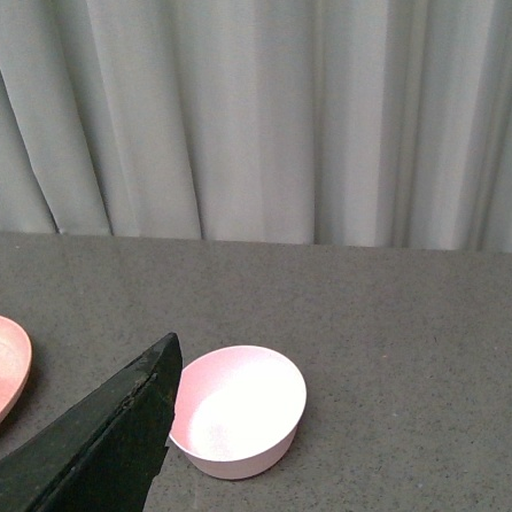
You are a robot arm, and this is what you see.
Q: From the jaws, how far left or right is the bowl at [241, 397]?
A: Should be 0.087 m left.
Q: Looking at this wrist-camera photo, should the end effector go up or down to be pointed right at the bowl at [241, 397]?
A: Down, in the camera frame.
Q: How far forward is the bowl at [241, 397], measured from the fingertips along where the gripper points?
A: Around 0.233 m to go.
